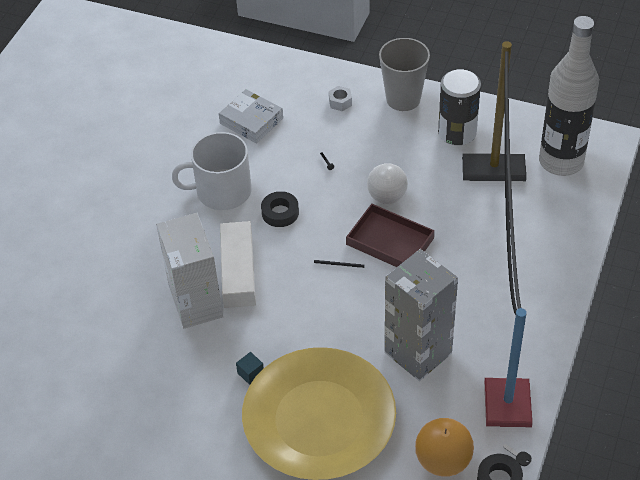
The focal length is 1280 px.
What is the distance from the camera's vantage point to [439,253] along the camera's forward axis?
2042 mm

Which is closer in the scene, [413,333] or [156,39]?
[413,333]

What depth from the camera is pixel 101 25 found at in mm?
2419

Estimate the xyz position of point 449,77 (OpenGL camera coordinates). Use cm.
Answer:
(21.5, 26.9, -212.2)

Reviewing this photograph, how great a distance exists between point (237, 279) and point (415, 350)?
1.026 ft

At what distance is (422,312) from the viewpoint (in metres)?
1.76

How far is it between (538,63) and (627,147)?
1.38 m

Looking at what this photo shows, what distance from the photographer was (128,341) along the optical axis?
76.89 inches

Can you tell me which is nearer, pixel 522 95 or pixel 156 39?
pixel 156 39

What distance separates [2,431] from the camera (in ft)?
6.10

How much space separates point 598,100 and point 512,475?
1.86 m

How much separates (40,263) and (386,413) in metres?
0.62

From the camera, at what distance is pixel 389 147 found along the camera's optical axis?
219.3 centimetres

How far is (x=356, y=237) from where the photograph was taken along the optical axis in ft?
6.78

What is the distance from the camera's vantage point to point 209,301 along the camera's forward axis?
1934 millimetres

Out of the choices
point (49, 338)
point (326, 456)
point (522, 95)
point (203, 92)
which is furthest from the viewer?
point (522, 95)

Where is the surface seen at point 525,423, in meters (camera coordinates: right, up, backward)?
(0.293, -0.261, -1.824)
